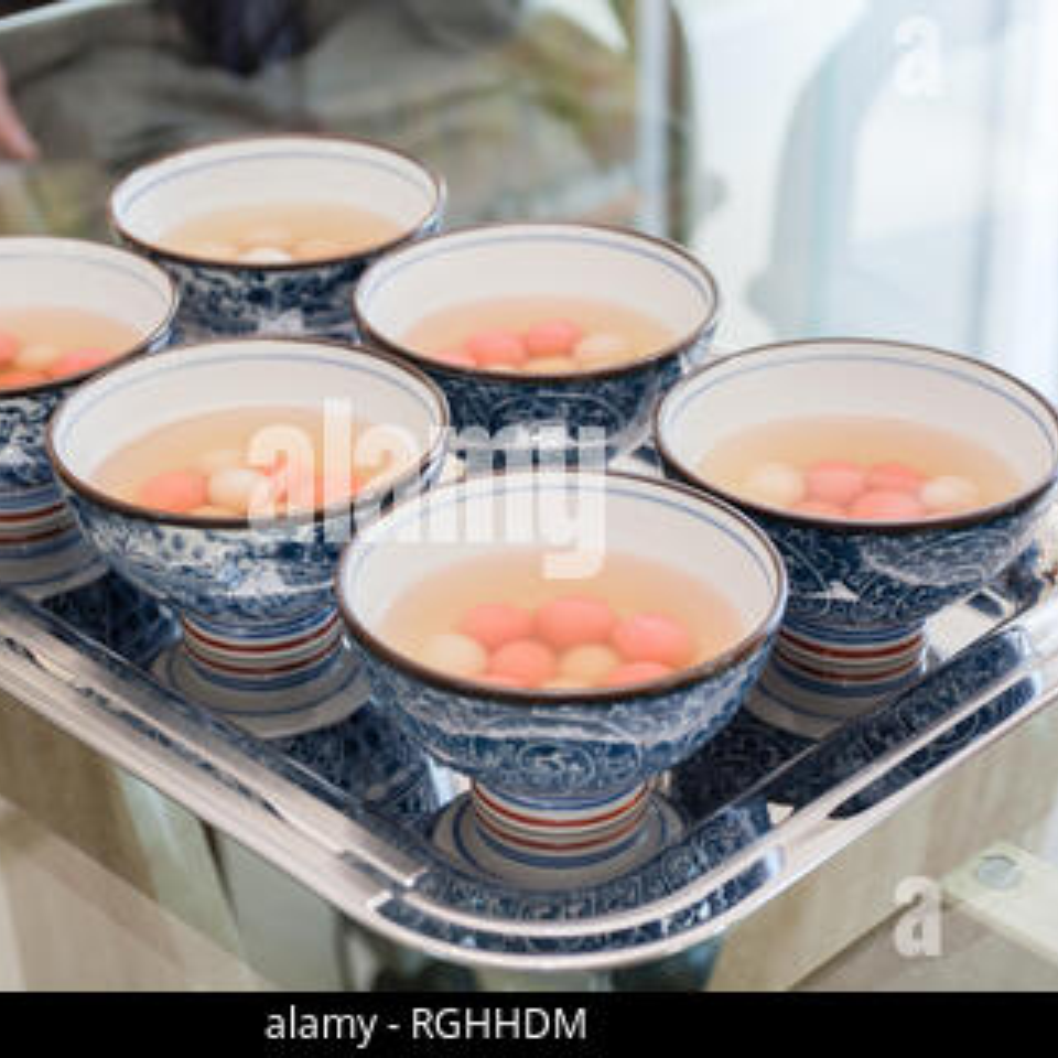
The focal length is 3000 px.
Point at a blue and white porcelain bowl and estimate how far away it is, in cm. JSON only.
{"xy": [563, 735], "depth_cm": 74.8}
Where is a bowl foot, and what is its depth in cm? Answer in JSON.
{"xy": [557, 834], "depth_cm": 78.7}
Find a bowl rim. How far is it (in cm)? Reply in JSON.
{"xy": [580, 692], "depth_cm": 73.9}
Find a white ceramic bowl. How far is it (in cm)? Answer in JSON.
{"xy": [543, 276], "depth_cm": 98.5}
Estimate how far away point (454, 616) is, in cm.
81.7
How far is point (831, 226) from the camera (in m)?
1.118
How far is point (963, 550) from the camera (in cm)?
80.8
